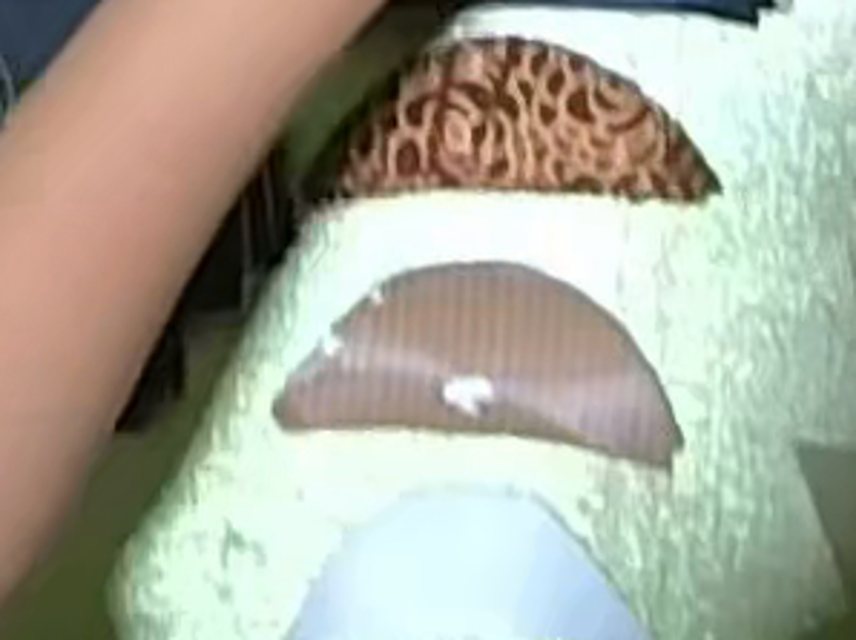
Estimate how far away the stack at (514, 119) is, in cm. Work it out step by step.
Edge pixels: (313, 169), (714, 172)
Real size ≈ 12.2 cm
Size in the image = √((714 − 313)² + (172 − 169)²) = 401 px
Focal length ≈ 1880 px
Depth = focal length × real size / size in the image = 1880 × 12.2 / 401 = 57.2 cm
